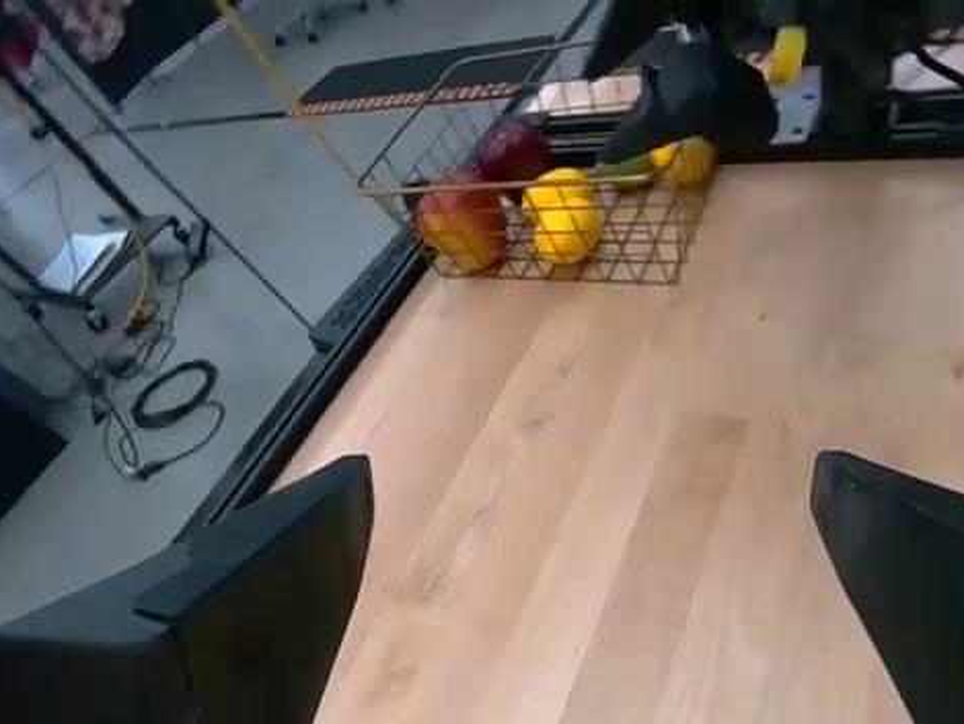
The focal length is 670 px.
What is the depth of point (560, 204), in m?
0.585
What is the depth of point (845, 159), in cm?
57.7
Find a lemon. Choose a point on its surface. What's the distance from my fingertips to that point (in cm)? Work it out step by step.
Where the fingertips would meet: pixel (589, 494), depth ≈ 11.0 cm
Lemon: pixel (570, 225), depth ≈ 57.9 cm
Ahead = object depth − fingertip depth = 57.9 − 11.0 = 46.9 cm
Right of the fingertips ≈ 2.7 cm
Down from the fingertips ≈ -15.1 cm
Straight-line distance = √(ahead² + right² + down²) = √(46.9² + 2.7² + (-15.1)²) = 49.3 cm
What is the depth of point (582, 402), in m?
0.496
